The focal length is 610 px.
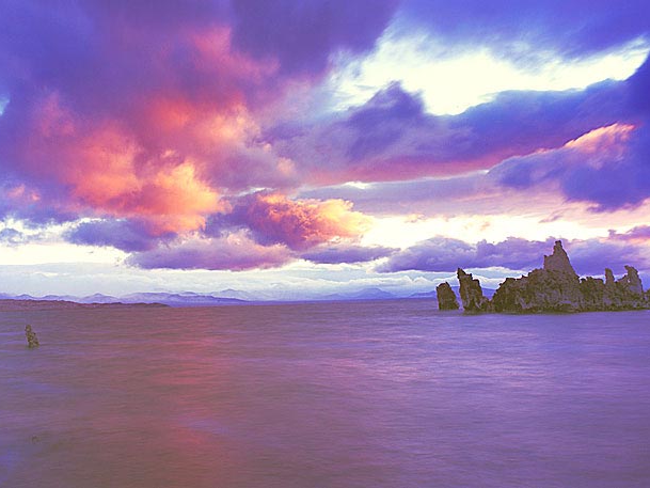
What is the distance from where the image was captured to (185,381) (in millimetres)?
30771

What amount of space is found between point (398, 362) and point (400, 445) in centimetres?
2358

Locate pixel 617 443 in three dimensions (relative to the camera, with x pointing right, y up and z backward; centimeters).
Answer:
(739, -531, -1867)

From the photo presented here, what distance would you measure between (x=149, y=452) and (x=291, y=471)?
13.1 feet

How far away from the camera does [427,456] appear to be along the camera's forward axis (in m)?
16.5

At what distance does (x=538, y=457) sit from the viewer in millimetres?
16652

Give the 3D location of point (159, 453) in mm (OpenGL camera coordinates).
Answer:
(-4349, -5524, -15432)

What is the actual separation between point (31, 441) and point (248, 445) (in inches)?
243

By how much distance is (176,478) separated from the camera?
13.2 meters

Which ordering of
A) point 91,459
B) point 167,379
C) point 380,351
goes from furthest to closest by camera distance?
point 380,351 > point 167,379 > point 91,459

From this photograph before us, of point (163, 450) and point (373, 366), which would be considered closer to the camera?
point (163, 450)

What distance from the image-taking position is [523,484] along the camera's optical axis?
14.3 metres

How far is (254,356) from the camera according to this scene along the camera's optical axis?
149 feet

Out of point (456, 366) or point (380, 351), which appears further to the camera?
point (380, 351)

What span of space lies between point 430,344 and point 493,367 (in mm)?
18865

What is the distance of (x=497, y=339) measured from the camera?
62.1 meters

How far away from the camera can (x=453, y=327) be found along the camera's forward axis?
85249 millimetres

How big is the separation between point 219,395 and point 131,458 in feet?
37.7

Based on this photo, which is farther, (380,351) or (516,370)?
(380,351)

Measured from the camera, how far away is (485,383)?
30.9 m

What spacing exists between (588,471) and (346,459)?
5.23 m

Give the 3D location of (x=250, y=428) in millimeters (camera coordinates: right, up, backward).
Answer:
(-2419, -5803, -19098)

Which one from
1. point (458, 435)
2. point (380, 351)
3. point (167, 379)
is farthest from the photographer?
point (380, 351)
